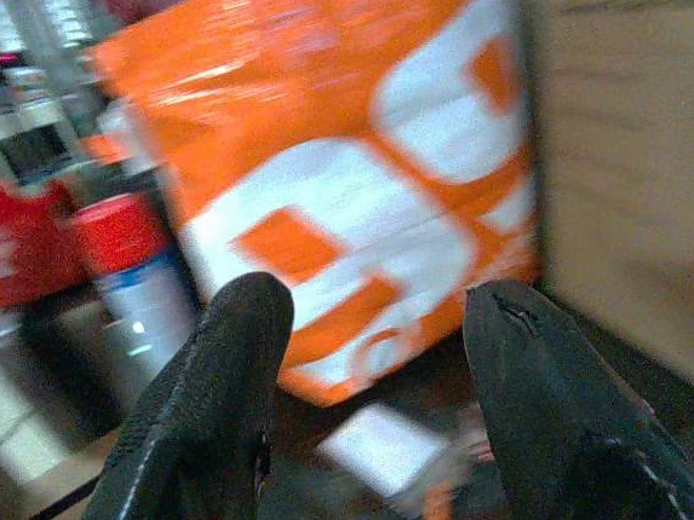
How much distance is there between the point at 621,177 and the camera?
1.186 feet

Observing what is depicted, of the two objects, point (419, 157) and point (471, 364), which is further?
point (419, 157)

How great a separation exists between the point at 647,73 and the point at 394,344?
0.268m

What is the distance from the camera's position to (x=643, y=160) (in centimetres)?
34.1

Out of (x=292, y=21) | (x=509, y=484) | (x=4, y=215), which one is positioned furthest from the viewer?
(x=4, y=215)

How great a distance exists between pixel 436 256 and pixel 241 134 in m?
0.194

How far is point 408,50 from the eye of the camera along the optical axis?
0.346 m

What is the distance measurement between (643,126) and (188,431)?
0.366 metres

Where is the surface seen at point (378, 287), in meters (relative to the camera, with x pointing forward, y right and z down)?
(0.409, 0.026, 0.022)

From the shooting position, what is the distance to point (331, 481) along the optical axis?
1.236 feet

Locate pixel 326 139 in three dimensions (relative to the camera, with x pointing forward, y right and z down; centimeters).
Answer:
(35.9, -1.5, -8.8)

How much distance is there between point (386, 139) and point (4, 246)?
887 millimetres

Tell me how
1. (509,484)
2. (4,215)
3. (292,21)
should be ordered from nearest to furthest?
(509,484) → (292,21) → (4,215)

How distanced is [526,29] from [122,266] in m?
0.377

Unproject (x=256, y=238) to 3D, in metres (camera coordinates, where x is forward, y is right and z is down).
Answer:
(0.369, -0.068, -0.016)

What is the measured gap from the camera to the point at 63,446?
96.5cm

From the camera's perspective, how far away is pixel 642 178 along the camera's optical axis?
347mm

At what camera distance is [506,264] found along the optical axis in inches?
18.34

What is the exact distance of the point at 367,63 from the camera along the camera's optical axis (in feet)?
1.124

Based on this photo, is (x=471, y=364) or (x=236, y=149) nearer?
(x=471, y=364)

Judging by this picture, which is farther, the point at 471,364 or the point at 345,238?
the point at 345,238

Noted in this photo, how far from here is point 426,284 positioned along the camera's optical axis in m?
0.435

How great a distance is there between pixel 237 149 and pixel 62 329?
80.5 cm
